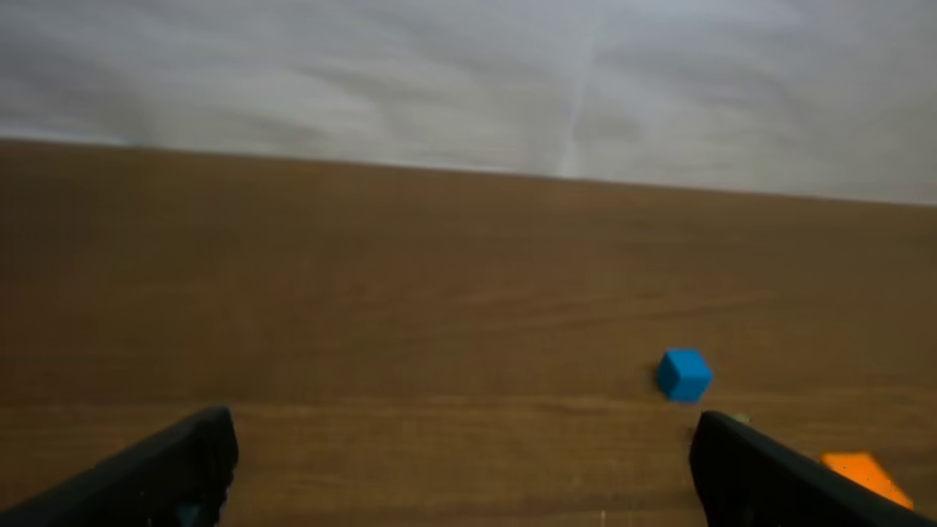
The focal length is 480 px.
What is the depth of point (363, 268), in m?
0.433
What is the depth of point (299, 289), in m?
0.397
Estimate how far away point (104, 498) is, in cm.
6.5
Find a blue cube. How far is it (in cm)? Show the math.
Location: (684, 375)
Opposite edges: (684, 349), (684, 401)
Size in pixels = 401 - 349 = 52 px
Physical size ~ 3.9 cm
Distance = focal length * physical size / size in pixels = 480 * 3.9 / 52 = 36.0 cm
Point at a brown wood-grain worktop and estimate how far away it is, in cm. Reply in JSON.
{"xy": [366, 293], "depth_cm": 40.6}
